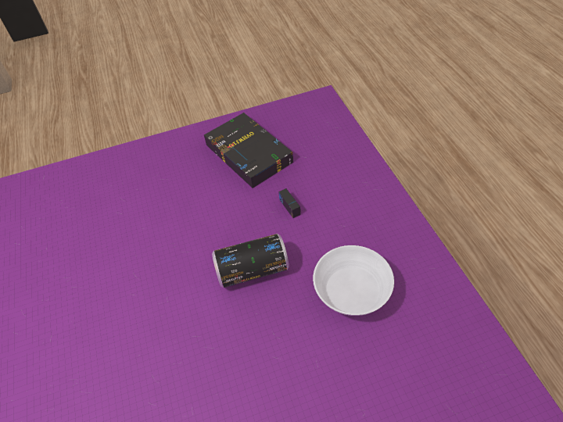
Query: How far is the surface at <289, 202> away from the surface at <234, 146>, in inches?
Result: Approx. 7.6 inches
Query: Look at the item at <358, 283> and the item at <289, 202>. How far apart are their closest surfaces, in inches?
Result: Approx. 4.9 inches
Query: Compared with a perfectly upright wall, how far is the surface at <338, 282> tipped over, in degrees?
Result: Approx. 90°
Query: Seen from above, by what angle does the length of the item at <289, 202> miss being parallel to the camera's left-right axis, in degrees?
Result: Approx. 61°
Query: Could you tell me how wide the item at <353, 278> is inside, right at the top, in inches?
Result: Approx. 5.0 inches
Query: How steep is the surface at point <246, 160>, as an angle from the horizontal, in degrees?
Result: Approx. 0°
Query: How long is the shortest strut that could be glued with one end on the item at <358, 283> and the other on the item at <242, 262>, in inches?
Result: Approx. 1.9 inches
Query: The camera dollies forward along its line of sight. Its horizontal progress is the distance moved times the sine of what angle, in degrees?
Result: Approx. 39°
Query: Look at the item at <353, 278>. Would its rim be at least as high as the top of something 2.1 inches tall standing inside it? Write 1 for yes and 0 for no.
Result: 0
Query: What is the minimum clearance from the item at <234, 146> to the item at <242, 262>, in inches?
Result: Approx. 6.2 inches
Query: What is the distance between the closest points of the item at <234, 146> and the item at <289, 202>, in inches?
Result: Approx. 2.4 inches
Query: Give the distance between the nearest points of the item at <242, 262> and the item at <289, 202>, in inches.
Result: Approx. 2.8 inches
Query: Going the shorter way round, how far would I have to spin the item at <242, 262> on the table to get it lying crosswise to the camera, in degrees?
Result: Approx. 16°
